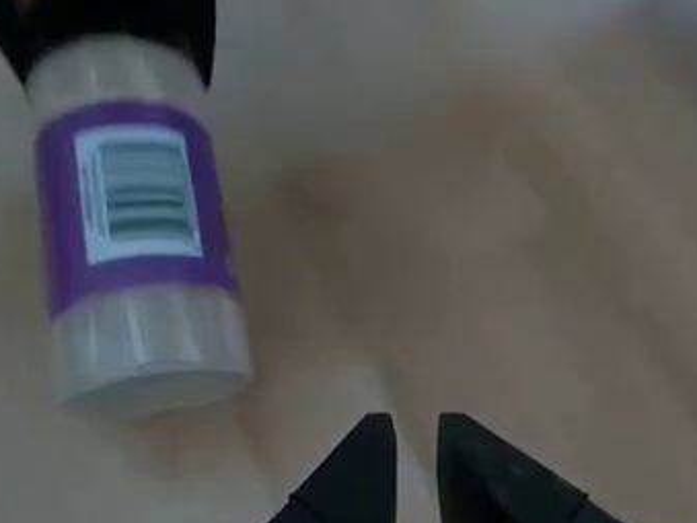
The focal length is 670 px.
[request] To keep a napkin apart from the white-lidded jar, which side of the photo, left or right, should it be placed on?
A. left B. right
[reply] B
[request] Which side edge of the image is the white-lidded jar not close to, left or right?
A. left B. right
[reply] B
